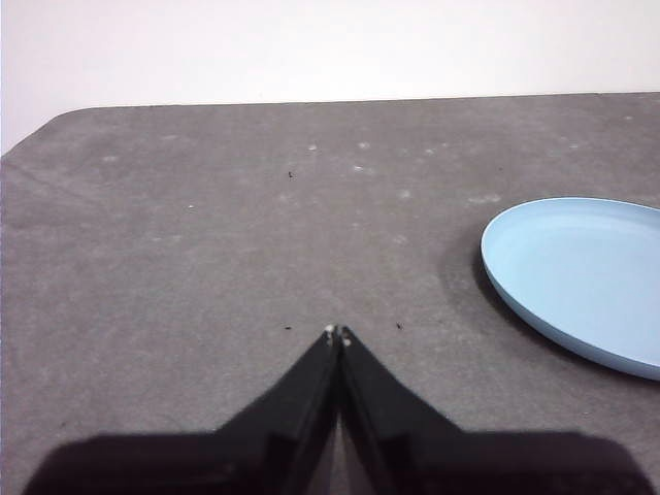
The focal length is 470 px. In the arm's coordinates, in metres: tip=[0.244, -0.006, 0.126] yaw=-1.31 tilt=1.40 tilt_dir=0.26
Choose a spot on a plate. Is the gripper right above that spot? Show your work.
Plate: pixel (576, 272)
Where the gripper would land: below the image
Error right in the image ≈ 0.178 m
Error up in the image ≈ 0.202 m
Image right, in the arm's axes = (cos(yaw), sin(yaw)) = (cos(-1.31), sin(-1.31)) = (0.258, -0.966)
Image up, in the arm's axes = (-sin(yaw), cos(yaw)) = (0.966, 0.258)
Move = error right × image right + error up × image up = 0.178 × (0.258, -0.966) + 0.202 × (0.966, 0.258) = (0.241, -0.120) m
New position = tip + move = (0.244, -0.006) + (0.241, -0.120) = (0.485, -0.126) m
Length of the move = √(0.241² + (-0.120)²) = 0.269 m
Lined up (within 0.02 m)? 0.269 ≥ 0.02, so no
